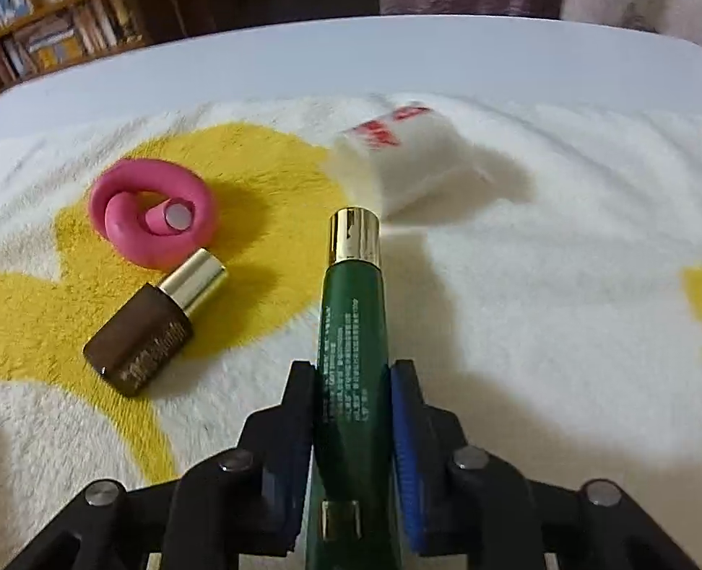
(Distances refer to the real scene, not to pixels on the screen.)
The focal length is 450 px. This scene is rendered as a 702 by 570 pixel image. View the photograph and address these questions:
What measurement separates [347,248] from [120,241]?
94 mm

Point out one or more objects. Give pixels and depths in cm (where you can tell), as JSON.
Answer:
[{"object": "brown bottle", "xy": [155, 328], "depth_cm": 13.8}, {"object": "pink ring toy", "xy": [152, 220]}, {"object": "white roll", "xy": [400, 162], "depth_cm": 15.4}, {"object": "green tube", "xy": [349, 345], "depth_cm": 12.1}]

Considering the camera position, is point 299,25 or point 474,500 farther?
point 299,25

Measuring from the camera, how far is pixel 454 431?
93 mm

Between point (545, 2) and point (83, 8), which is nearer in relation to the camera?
point (545, 2)

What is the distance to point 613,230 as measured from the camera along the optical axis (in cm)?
16.0

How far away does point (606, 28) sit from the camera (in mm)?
299

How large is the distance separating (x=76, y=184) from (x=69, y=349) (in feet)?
0.377

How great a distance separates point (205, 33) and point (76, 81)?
4.267 ft

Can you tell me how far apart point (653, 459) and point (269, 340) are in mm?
135

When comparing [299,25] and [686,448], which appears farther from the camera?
[299,25]

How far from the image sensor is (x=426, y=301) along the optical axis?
152mm

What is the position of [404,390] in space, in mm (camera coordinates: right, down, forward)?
(13, 26, 107)

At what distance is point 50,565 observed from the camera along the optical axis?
0.163ft

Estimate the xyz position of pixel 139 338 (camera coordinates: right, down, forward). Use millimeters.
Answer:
(-70, 19, 135)

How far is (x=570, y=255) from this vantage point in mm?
156

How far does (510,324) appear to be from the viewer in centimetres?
14.3

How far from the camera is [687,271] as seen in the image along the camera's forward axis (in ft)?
0.468
